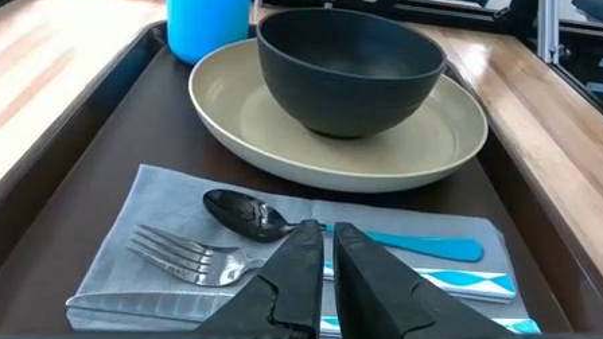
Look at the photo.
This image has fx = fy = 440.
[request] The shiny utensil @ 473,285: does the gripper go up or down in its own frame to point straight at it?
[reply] down
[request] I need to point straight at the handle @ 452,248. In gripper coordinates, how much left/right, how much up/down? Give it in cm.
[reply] right: 8.9 centimetres, down: 8.3 centimetres
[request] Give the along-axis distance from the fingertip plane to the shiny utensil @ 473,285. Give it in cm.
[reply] about 11.3 centimetres
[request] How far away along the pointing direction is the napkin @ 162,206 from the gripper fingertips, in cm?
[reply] about 16.1 centimetres
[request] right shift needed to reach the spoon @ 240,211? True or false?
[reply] false
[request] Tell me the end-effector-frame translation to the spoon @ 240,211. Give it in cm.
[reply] left: 4.3 centimetres, down: 6.1 centimetres, forward: 14.6 centimetres
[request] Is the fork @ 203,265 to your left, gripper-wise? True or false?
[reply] true
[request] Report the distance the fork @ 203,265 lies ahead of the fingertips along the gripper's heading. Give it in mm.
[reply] about 119 millimetres
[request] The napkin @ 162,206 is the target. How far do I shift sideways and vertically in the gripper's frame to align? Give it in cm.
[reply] left: 9.5 centimetres, down: 6.4 centimetres
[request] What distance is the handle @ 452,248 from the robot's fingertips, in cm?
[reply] about 18.6 centimetres
